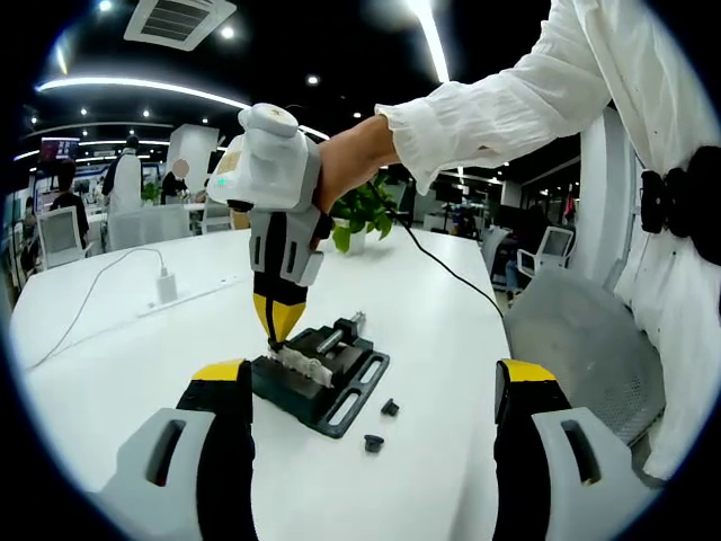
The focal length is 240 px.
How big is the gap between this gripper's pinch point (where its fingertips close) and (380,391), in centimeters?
16.5

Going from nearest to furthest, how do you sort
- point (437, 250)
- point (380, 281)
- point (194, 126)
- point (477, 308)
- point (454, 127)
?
point (454, 127) → point (477, 308) → point (380, 281) → point (437, 250) → point (194, 126)

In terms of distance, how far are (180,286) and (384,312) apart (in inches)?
18.03

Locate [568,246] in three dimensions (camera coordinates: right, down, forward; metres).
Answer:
(2.007, -0.170, 1.756)

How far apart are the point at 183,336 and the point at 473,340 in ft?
1.58

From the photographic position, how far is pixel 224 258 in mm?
650

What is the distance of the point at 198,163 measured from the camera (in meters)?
4.17

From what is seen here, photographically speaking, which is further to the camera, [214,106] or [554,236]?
[214,106]

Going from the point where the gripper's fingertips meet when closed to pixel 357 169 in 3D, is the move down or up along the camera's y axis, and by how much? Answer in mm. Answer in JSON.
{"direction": "up", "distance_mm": 139}

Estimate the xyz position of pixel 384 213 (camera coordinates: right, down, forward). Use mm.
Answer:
(59, -180, 849)

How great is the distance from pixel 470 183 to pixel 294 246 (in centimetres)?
575.5

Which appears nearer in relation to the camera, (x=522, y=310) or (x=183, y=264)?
(x=522, y=310)

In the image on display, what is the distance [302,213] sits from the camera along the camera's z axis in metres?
0.18

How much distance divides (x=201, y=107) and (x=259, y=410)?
5.77 metres

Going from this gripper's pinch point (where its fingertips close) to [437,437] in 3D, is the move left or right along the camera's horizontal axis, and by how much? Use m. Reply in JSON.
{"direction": "right", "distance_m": 0.067}

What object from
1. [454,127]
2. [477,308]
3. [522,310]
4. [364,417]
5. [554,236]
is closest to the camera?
[454,127]

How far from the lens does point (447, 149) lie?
0.17 meters

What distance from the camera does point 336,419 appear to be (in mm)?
201

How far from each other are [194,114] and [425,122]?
6.10 m

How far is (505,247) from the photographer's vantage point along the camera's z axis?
2503 millimetres

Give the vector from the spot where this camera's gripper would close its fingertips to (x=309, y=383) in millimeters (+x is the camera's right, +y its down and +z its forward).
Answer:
(-59, 54, 81)

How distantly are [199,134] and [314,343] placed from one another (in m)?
6.22

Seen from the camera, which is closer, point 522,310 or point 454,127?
point 454,127

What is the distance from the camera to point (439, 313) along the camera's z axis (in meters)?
0.48

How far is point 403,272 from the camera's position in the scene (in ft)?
2.47

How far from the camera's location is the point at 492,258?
98.29 inches

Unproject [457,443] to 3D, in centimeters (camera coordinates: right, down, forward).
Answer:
(9.0, 18.2, 17.6)
